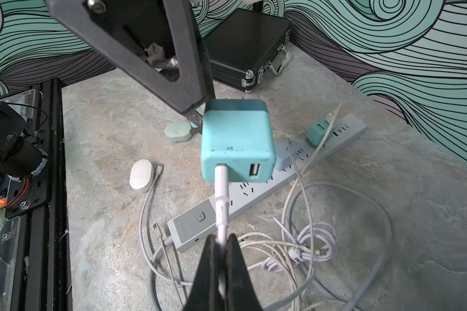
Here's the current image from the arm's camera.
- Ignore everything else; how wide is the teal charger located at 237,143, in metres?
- 0.038 m.
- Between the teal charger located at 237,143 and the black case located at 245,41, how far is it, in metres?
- 0.545 m.
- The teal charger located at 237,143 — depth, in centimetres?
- 10.7 cm.
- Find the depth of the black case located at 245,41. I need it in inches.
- 23.1 in.
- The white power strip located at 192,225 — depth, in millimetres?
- 323 mm.
